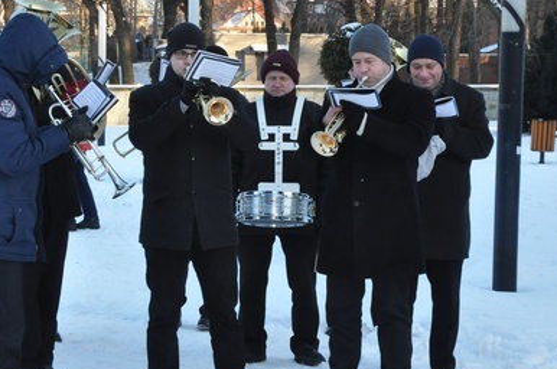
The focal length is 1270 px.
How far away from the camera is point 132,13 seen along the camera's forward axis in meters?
67.4

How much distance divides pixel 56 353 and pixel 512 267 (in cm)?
376

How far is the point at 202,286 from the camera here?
610cm

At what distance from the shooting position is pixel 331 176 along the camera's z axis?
6.31 m

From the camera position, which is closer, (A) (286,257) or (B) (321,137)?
(B) (321,137)

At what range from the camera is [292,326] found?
7.93 meters

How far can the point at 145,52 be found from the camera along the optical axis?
56144 millimetres

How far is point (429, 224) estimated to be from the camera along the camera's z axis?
687 cm

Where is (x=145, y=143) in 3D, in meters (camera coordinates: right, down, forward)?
(-0.61, -0.19, 5.83)

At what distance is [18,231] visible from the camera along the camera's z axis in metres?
5.61

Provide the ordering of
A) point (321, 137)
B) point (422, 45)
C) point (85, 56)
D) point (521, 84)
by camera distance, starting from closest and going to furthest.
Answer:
point (321, 137), point (422, 45), point (521, 84), point (85, 56)

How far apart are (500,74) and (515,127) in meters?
0.49

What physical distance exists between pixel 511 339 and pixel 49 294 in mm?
2891

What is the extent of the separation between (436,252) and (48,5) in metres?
4.53

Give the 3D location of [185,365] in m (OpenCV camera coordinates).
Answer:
(-0.55, 1.06, 7.41)

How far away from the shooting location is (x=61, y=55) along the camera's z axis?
5760 mm

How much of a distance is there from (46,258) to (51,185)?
0.41 meters

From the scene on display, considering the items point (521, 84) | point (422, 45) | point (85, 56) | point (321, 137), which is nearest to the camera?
point (321, 137)

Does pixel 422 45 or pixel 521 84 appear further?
pixel 521 84

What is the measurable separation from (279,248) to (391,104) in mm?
5891

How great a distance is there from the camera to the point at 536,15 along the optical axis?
4142 centimetres

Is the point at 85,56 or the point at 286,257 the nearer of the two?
the point at 286,257

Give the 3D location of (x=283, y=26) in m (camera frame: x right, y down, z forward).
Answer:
(0.22, -7.09, 57.27)
